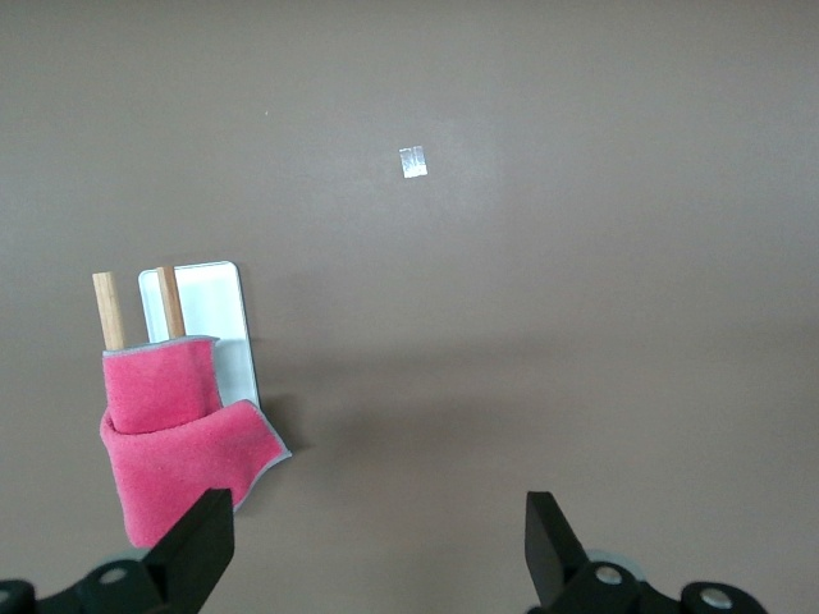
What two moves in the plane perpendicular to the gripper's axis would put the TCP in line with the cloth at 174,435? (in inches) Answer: Left by 7.7 inches; down by 2.6 inches.
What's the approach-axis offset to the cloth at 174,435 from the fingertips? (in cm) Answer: 25.7 centimetres.
